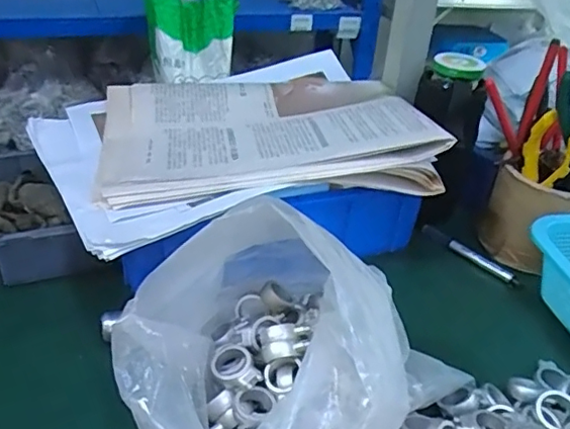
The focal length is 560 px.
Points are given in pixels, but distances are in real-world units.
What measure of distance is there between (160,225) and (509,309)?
1.065 ft

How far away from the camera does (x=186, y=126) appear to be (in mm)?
514

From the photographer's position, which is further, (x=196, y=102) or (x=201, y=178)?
(x=196, y=102)

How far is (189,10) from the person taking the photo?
160.6 cm

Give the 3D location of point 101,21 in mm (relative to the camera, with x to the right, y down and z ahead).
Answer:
(-810, -850, 2486)

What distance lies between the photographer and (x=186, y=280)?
33.5 cm

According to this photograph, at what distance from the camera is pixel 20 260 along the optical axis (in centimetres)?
46.6

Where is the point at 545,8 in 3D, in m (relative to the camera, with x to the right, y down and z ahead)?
(0.362, -0.286, 0.782)

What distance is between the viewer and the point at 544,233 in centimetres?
47.4

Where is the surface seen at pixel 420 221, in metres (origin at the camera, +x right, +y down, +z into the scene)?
(0.138, 0.007, 0.571)

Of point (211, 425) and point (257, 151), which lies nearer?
point (211, 425)

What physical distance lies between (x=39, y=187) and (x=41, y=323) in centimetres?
11.6

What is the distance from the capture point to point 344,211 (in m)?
0.490

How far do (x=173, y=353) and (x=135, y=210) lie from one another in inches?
5.30

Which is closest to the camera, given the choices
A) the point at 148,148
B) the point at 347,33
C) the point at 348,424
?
the point at 348,424

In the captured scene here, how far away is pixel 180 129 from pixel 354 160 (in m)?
0.168

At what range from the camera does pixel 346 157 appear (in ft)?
1.454

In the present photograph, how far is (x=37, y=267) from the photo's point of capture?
47.7 centimetres

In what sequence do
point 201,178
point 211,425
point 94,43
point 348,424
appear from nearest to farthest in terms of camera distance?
1. point 348,424
2. point 211,425
3. point 201,178
4. point 94,43

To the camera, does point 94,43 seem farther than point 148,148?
Yes

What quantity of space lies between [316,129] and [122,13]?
2251mm

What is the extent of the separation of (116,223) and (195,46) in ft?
4.470

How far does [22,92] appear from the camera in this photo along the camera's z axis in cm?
227.8
